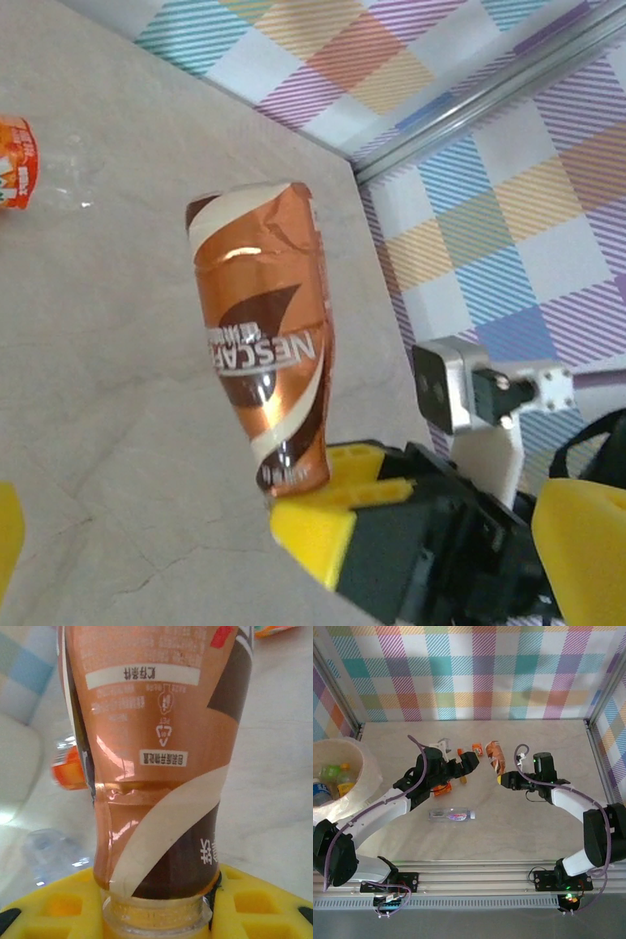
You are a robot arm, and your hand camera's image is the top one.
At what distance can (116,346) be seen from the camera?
34.9 cm

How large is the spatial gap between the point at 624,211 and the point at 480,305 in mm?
200

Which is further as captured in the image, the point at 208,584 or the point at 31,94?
the point at 31,94

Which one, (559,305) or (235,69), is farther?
(559,305)

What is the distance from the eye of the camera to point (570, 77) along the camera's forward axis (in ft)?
2.244

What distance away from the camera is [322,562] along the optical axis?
0.216 meters

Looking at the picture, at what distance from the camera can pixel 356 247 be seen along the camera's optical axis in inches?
27.77

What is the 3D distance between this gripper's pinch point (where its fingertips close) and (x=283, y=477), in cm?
13.8

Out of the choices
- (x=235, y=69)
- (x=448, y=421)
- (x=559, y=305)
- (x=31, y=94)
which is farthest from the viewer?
(x=559, y=305)

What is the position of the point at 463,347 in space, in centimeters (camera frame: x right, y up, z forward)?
(7.4, -1.7, 25.8)

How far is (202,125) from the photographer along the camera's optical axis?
525 mm

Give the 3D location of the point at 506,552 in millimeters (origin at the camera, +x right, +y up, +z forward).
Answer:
(80, -99, 217)

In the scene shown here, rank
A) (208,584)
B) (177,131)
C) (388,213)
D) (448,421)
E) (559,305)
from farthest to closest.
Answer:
1. (388,213)
2. (559,305)
3. (177,131)
4. (208,584)
5. (448,421)

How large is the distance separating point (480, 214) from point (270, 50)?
1.202ft

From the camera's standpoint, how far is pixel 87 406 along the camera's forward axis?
316 millimetres

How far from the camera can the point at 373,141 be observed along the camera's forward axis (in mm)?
782

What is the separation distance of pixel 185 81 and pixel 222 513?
16.74 inches

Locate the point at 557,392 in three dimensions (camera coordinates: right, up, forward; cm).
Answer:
(10.9, -3.5, 23.6)

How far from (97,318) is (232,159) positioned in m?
0.269

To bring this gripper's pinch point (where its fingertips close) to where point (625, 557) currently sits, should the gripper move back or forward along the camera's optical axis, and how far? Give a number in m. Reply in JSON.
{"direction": "back", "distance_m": 0.018}

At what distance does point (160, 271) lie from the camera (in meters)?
0.408

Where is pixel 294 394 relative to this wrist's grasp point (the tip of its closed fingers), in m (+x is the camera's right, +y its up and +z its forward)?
(-0.002, 0.001, 0.122)

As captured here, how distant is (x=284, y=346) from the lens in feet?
0.690

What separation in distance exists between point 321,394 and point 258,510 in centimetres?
21.7

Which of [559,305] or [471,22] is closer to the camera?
[471,22]

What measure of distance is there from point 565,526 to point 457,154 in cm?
74.7

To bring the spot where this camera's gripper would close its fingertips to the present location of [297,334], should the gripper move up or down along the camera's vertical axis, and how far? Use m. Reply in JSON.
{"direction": "up", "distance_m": 0.027}
